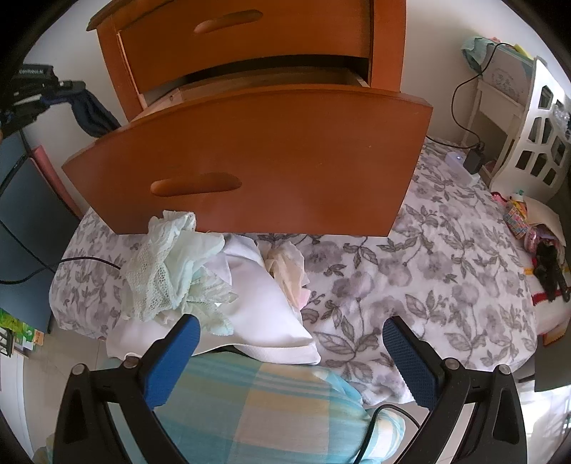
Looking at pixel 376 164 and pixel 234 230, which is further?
pixel 234 230

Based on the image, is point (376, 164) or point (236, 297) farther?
point (236, 297)

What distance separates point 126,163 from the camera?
0.504 feet

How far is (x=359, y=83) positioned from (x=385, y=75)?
46mm

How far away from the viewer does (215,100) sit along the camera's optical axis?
0.114 meters

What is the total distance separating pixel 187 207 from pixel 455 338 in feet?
1.342

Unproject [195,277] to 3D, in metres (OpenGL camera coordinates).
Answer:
(-0.084, -0.024, -0.185)

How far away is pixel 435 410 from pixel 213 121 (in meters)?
0.189

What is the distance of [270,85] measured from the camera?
334mm

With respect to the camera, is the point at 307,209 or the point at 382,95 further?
the point at 307,209

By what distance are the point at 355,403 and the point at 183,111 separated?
28.8 centimetres

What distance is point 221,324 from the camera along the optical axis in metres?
0.174

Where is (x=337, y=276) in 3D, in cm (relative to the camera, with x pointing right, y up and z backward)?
(7.3, -3.9, -32.9)

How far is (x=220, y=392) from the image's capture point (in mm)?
146

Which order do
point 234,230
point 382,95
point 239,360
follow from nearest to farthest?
point 382,95 → point 239,360 → point 234,230

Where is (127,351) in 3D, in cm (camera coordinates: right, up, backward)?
(-15.7, -9.8, -15.3)

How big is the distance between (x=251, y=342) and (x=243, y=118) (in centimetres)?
18.7

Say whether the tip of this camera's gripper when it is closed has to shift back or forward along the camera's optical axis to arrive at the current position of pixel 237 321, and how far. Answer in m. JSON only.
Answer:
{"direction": "forward", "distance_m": 0.065}

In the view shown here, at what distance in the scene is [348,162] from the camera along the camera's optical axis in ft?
0.491

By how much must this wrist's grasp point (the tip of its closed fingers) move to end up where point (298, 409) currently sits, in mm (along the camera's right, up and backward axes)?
(7, -93, -15)

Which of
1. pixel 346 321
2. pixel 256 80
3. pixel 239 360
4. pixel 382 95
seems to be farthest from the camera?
pixel 256 80

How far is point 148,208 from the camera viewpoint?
209mm

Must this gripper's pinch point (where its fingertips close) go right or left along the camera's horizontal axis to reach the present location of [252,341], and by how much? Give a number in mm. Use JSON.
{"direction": "left", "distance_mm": 36}

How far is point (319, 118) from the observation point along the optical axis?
123mm

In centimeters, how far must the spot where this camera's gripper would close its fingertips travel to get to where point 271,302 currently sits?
10.3

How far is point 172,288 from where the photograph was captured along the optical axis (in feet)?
0.529

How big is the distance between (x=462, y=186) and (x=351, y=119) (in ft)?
1.697
